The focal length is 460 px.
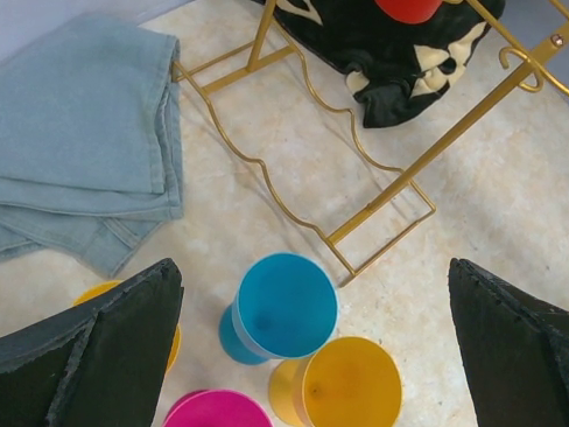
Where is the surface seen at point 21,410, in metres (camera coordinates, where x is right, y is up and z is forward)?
(-0.040, -0.030, 0.072)

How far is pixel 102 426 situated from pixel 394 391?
0.31 metres

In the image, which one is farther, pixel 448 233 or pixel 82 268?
pixel 448 233

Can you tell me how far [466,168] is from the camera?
655 millimetres

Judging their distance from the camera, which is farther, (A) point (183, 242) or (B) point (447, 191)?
(B) point (447, 191)

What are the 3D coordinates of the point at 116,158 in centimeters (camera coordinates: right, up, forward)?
(-18.0, 5.9, 50.0)

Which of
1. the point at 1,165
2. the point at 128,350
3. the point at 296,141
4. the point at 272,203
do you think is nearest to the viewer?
the point at 128,350

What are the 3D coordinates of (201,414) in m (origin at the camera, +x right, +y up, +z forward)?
(-0.061, -0.149, 0.340)

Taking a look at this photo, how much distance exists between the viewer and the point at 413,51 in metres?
0.61

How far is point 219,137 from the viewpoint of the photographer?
1.917ft

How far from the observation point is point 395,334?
0.55m

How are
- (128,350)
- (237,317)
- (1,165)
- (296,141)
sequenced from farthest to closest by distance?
(296,141) → (1,165) → (237,317) → (128,350)

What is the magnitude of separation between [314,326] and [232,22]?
1.524ft

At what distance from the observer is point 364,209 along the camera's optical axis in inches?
21.16

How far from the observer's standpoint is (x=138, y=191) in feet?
1.61

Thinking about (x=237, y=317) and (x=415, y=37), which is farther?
(x=415, y=37)

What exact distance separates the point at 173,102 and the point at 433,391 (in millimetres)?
475

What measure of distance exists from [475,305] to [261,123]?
511 mm

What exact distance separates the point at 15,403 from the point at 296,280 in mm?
329

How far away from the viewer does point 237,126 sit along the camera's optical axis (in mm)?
595

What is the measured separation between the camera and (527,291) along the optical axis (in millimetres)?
607

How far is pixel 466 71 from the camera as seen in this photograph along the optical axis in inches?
28.48

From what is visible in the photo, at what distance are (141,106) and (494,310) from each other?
19.86 inches
